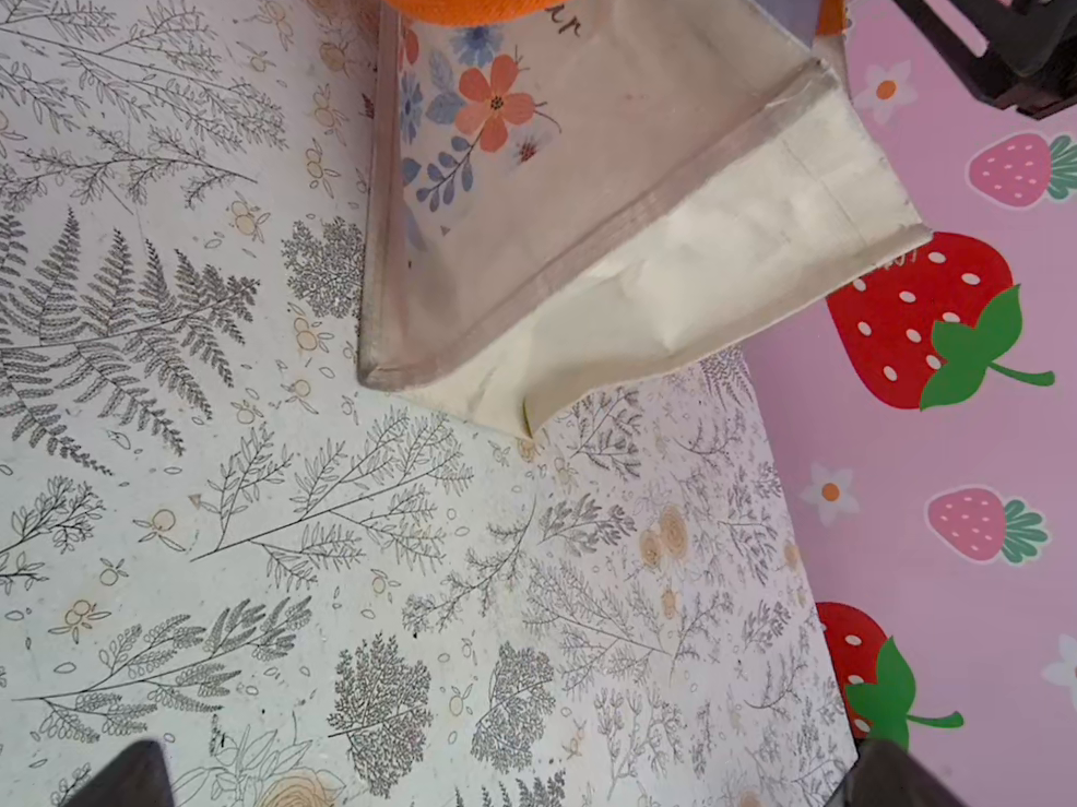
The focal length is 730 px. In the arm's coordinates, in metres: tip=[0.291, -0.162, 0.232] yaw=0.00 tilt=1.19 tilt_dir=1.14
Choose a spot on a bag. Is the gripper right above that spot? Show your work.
Bag: at (636, 146)
Where the gripper would land: (5, 795)
Offset right in the picture: about 0.111 m
Offset up in the picture: about 0.215 m
Picture right, in the arm's axes = (cos(yaw), sin(yaw)) = (cos(0.00), sin(0.00)) = (1.000, 0.000)
Picture up, in the arm's axes = (-sin(yaw), cos(yaw)) = (0.000, 1.000)
Move = offset right * picture right + offset up * picture up = 0.111 * (1.000, 0.000) + 0.215 * (0.000, 1.000) = (0.111, 0.215) m
Target = tip + move = (0.291, -0.162) + (0.111, 0.215) = (0.402, 0.053) m
Distance to move = sqrt(0.111^2 + 0.215^2) = 0.242 m
Lined up (within 0.02 m)? 0.242 >= 0.02, so no
